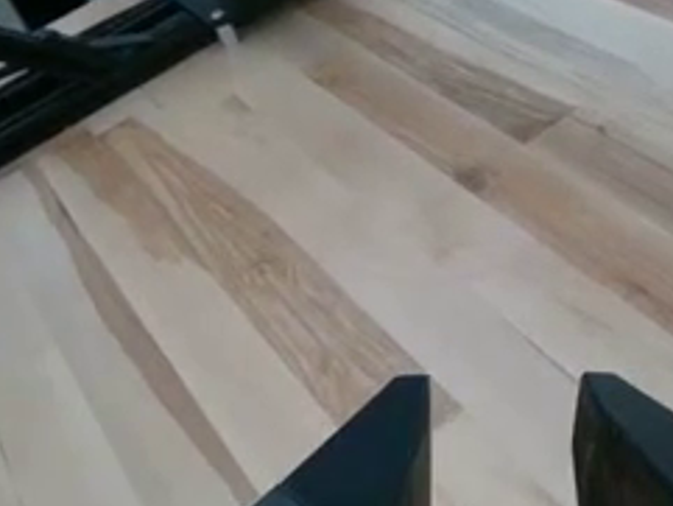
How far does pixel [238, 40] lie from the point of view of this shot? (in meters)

0.703

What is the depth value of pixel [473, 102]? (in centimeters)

55.0

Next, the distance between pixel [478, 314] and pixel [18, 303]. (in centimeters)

28.2

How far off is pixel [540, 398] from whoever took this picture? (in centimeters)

38.4

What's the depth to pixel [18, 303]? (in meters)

0.552

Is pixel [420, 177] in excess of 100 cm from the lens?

No.

